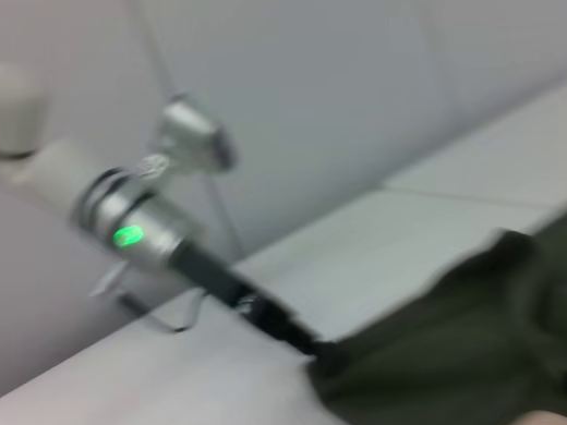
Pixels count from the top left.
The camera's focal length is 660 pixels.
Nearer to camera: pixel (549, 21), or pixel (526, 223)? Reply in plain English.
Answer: Pixel (526, 223) is closest.
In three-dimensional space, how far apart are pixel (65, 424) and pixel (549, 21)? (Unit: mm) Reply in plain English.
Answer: Straight line: 915 mm.
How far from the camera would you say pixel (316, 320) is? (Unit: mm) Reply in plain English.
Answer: Somewhere near 603 mm.
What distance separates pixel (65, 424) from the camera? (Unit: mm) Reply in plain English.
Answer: 629 mm from the camera.
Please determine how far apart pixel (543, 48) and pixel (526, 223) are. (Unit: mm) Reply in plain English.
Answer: roughly 569 mm
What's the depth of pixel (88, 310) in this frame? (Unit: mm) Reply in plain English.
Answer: It's 860 mm away.
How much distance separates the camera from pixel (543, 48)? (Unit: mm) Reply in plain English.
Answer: Roughly 1068 mm from the viewpoint.
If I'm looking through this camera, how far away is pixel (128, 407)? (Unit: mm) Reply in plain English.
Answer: Maybe 607 mm.
